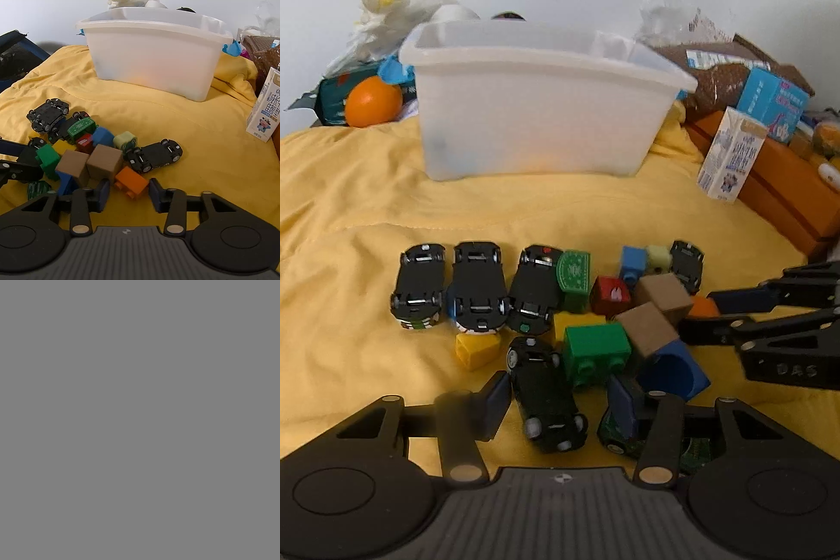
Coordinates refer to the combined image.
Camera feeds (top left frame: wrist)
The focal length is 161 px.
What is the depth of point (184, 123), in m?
0.225
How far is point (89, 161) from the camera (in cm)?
15.5
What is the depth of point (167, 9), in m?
0.261
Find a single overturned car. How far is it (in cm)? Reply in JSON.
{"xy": [153, 155], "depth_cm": 17.7}
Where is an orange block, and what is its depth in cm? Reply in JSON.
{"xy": [131, 183], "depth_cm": 15.1}
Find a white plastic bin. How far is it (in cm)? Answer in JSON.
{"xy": [152, 54], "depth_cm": 22.7}
